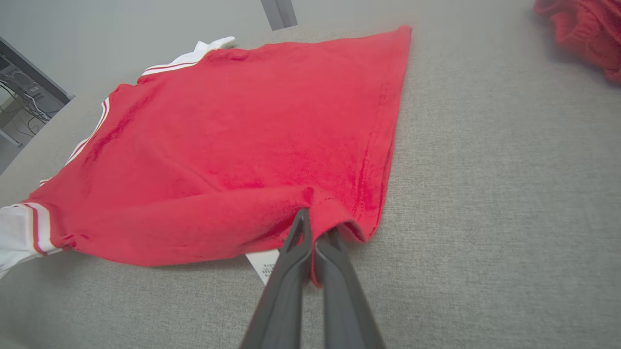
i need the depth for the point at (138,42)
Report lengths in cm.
roughly 74.5 centimetres
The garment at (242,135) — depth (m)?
roughly 0.229 metres
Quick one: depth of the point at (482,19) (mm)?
roughly 242 millimetres
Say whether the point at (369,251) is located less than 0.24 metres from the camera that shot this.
yes
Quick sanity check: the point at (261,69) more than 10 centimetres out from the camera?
yes
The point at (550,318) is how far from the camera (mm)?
roughly 111 millimetres
